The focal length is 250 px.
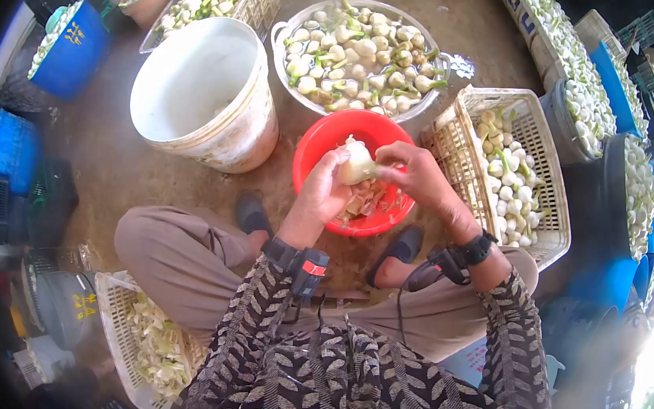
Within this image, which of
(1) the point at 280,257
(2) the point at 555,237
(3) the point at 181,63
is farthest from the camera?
(2) the point at 555,237

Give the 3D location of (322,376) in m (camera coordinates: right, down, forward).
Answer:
(-0.008, 0.190, 0.221)

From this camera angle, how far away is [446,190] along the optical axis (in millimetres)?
301

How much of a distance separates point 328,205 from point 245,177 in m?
0.484

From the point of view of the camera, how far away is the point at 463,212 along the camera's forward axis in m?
0.298

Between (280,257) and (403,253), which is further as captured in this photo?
(403,253)

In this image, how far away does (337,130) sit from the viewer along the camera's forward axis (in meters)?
0.539

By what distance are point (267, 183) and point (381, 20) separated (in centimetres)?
67.5

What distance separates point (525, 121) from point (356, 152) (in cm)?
69.8

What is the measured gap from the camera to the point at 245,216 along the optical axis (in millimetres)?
700

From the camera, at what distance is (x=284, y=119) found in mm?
813

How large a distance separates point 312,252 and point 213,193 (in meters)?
0.558

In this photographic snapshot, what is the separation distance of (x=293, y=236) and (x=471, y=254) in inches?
10.13

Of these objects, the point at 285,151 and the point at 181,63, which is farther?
the point at 285,151

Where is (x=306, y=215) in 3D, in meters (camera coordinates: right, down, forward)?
(-0.030, 0.016, 0.348)

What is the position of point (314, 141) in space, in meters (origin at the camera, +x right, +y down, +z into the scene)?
(-0.028, -0.140, 0.537)

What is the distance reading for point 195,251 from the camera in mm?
375

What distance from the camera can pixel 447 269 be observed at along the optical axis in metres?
0.320

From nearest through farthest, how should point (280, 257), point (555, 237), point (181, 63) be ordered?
point (280, 257) → point (181, 63) → point (555, 237)

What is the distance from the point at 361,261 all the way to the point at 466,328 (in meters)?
0.420

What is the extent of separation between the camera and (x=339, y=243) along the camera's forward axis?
0.746 metres

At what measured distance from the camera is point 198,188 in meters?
0.752

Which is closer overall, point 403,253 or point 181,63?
point 181,63
